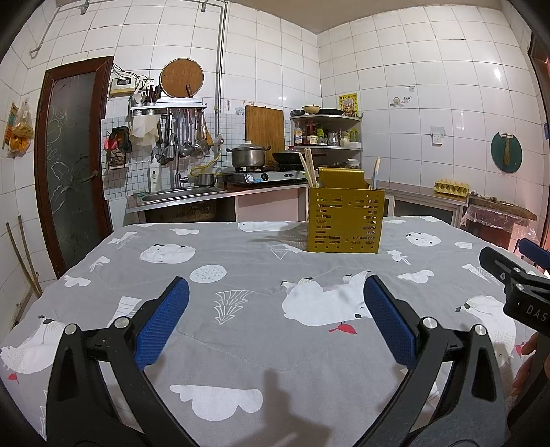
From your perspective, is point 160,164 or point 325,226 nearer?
point 325,226

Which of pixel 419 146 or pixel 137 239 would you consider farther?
pixel 419 146

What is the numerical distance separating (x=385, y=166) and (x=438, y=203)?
90.4 cm

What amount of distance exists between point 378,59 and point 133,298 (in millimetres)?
2546

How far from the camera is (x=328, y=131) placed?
6.859ft

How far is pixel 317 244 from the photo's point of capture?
1.366 ft

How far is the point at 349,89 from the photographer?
6.364 ft

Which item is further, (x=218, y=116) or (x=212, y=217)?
(x=218, y=116)

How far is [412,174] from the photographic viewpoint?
5.415ft

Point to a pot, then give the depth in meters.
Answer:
(249, 158), 1.427 meters

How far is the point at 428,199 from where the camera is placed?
1115 mm

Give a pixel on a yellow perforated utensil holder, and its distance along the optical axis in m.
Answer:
(344, 220), 0.397 m

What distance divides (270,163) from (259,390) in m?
1.861

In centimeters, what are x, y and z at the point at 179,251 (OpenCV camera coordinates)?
(-19.6, 6.6, 40.6)

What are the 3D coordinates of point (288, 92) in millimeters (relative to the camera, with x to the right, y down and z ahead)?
(144, -1338, 1958)

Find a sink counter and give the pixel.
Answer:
[179,196]

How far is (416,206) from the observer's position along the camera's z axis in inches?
48.00

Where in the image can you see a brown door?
[72, 162]

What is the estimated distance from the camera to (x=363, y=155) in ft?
6.667

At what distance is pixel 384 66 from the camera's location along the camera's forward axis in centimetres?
152.8

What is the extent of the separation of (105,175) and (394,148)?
8.087 ft
